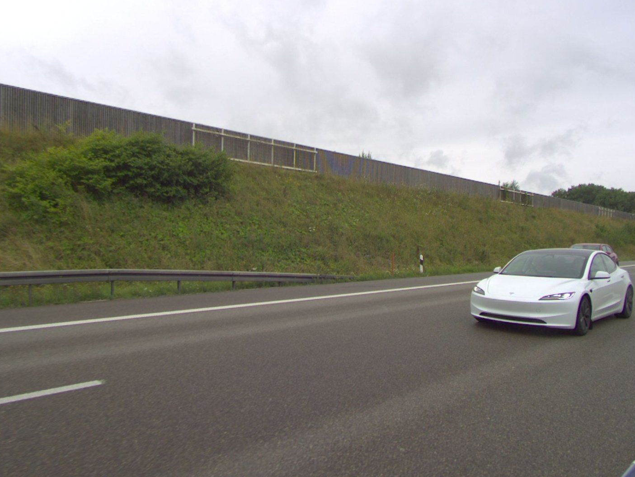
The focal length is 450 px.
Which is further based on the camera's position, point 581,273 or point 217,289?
point 217,289

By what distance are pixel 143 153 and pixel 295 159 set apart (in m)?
14.0

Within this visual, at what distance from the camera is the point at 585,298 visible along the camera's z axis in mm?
7683

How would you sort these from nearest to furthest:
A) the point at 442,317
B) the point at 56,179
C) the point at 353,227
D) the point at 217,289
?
the point at 442,317, the point at 217,289, the point at 56,179, the point at 353,227

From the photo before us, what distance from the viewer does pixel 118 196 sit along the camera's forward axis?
1860 cm

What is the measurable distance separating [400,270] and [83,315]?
15.4m

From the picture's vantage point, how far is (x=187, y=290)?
13.9 meters

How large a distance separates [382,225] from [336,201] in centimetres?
340

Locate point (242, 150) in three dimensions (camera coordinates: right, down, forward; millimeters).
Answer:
(-4981, -5610, 29558)

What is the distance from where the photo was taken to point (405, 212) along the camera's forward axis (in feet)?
116

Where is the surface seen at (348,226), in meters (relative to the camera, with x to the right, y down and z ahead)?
(1.80, -0.71, 27.06)

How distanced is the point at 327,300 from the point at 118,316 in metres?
5.11

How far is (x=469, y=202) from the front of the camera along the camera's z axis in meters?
45.6

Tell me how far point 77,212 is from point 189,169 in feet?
19.3

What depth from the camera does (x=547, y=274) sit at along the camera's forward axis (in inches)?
339

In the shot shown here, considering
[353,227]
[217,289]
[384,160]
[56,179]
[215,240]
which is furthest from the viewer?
[384,160]

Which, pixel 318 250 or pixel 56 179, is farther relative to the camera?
pixel 318 250

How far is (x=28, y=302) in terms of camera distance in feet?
33.1

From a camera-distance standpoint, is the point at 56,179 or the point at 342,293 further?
the point at 56,179

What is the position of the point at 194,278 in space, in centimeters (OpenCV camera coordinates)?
(-378, 119, 1358)

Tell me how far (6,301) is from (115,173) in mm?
9311

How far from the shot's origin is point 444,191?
4408 cm

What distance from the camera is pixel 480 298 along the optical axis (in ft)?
28.8
